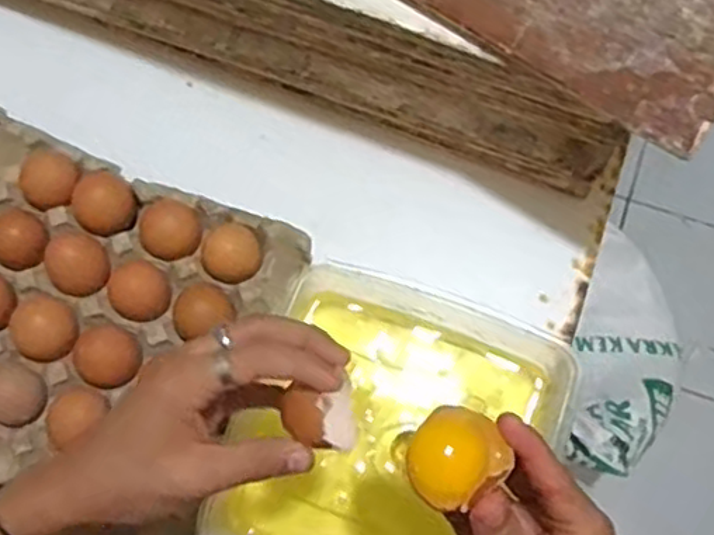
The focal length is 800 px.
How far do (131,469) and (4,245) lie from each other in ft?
0.915

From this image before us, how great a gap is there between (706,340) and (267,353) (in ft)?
3.889

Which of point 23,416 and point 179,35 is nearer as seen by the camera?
point 23,416

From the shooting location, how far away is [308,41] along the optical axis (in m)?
0.571

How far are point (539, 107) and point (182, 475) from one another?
335mm

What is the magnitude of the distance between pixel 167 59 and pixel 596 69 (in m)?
0.342

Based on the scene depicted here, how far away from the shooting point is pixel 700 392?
134.2cm

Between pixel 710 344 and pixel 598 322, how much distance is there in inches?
10.77

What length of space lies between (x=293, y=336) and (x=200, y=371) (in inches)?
1.80

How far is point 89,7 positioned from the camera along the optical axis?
2.032 feet

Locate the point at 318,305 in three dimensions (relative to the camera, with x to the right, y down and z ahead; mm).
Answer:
(-28, 27, 570)

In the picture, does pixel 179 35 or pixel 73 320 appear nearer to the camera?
pixel 73 320

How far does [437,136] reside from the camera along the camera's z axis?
602 mm

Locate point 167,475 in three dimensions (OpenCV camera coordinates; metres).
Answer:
(-0.084, 0.092, 0.350)

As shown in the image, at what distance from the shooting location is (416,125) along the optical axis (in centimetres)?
60.3

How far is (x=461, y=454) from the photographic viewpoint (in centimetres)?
35.5

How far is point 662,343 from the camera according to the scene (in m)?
1.188

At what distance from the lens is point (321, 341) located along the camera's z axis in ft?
1.229

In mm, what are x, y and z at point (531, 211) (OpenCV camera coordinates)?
(131, -42, 615)

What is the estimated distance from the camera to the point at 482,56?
48.4 cm
